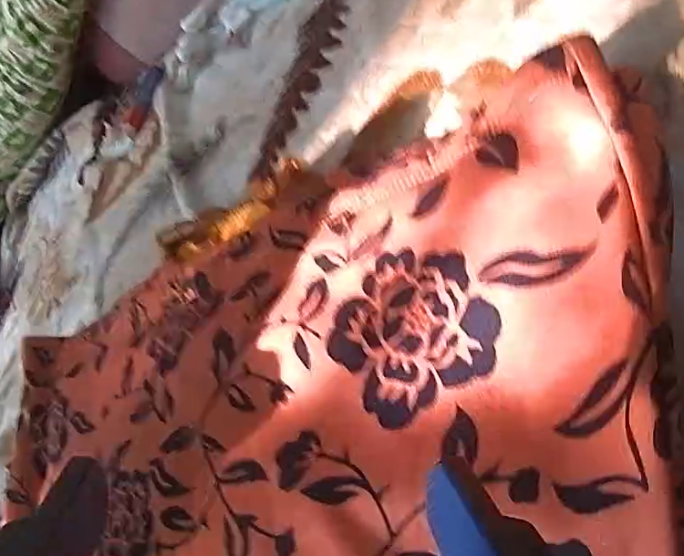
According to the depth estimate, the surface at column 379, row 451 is 211 millimetres from the camera.
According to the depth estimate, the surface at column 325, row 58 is 409 millimetres from the camera.
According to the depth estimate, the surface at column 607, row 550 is 145 millimetres from the camera.
